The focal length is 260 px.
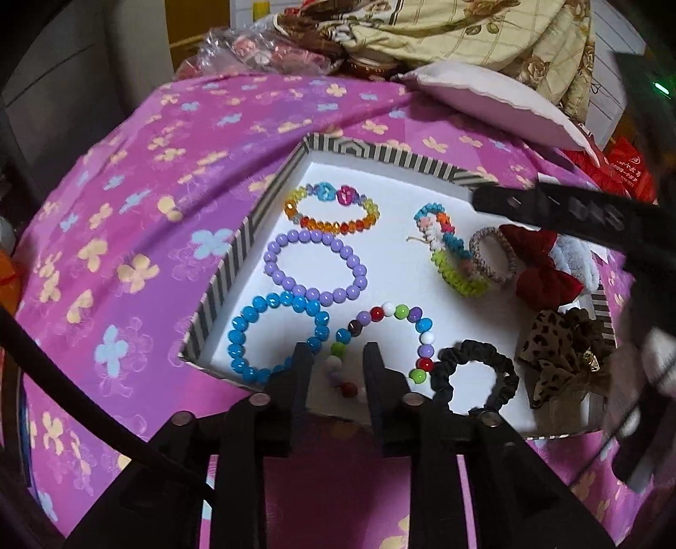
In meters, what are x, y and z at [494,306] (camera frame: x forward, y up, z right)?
(0.183, -0.019, 0.126)

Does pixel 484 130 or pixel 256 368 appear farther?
pixel 484 130

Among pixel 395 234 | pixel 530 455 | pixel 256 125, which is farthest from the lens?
pixel 256 125

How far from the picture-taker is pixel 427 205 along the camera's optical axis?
219 mm

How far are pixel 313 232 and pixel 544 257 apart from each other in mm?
218

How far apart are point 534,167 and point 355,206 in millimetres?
378

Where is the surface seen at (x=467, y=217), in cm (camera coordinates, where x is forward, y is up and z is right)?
(23.1, 6.6, 12.8)

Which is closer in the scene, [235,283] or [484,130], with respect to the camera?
[235,283]

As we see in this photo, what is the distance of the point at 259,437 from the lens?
0.215ft

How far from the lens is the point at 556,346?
0.138 m

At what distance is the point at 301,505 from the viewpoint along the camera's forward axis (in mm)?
109

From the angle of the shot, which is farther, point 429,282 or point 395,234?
point 395,234

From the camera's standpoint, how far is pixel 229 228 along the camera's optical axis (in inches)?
8.09

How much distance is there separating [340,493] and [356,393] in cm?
6.5

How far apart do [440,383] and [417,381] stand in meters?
0.015

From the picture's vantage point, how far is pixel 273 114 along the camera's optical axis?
1.074ft

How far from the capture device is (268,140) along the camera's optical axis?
0.795 feet

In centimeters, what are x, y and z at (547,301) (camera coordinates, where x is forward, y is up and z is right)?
(16.4, -1.5, 17.4)

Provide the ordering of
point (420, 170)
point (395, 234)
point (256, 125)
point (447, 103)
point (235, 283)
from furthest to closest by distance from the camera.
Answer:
point (447, 103), point (256, 125), point (420, 170), point (395, 234), point (235, 283)

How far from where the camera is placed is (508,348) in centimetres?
16.5

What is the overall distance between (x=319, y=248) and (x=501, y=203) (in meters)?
0.133

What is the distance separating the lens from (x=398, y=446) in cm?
6.6

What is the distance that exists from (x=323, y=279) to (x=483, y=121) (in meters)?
0.476
